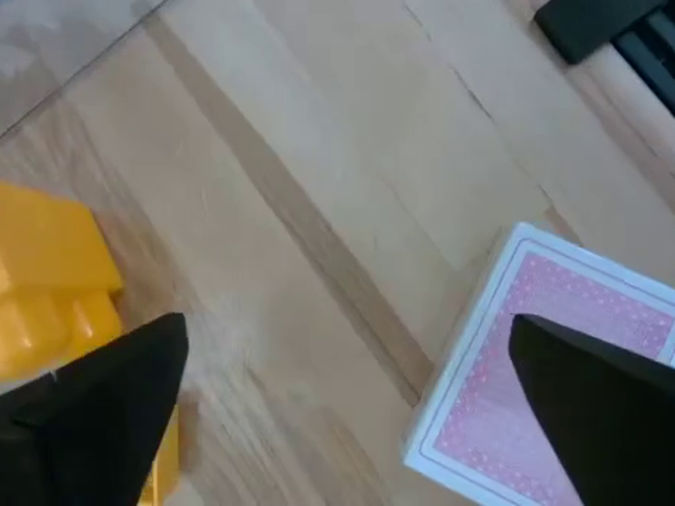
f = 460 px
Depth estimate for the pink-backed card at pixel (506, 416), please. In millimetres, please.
149
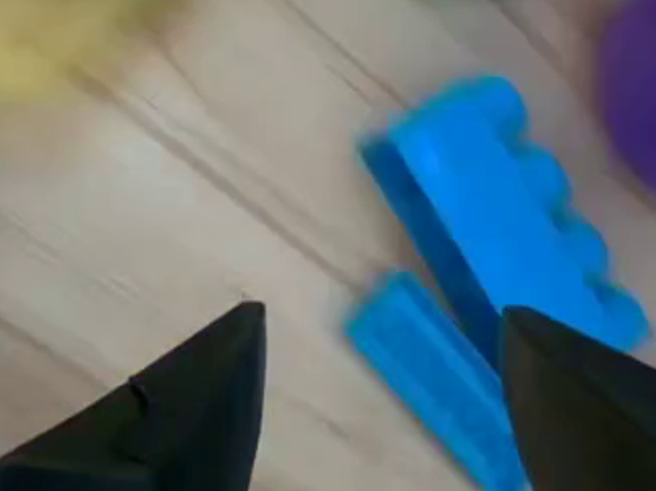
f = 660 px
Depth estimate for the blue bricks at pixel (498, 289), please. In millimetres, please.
233
